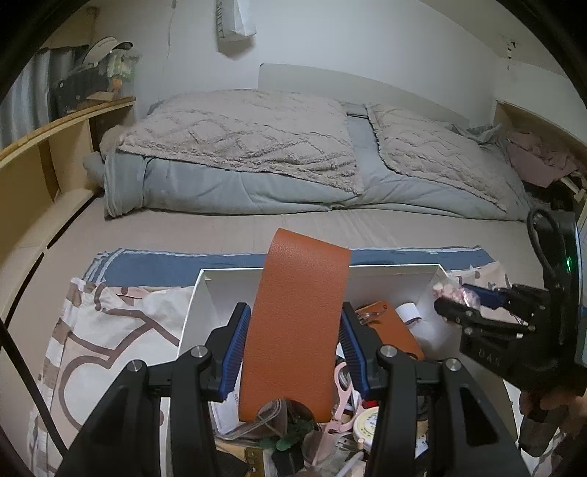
| point (270,87) or point (189,241) nearer camera | Point (189,241) |
| point (367,231) observed depth | 20.8 inches |
| point (438,134) depth | 25.4 inches |
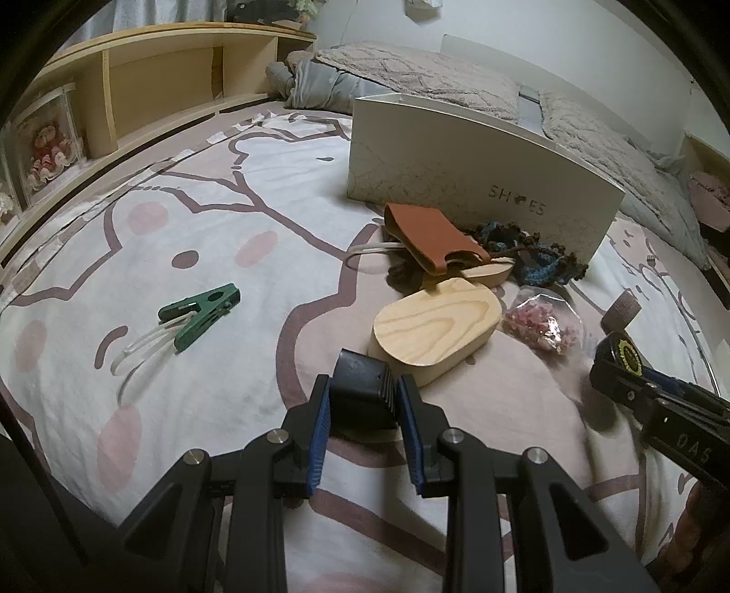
| point (253,134) or point (435,115) nearer camera | Point (435,115) |
| point (125,377) observed depth | 4.2 inches |
| point (190,104) depth | 25.3 inches |
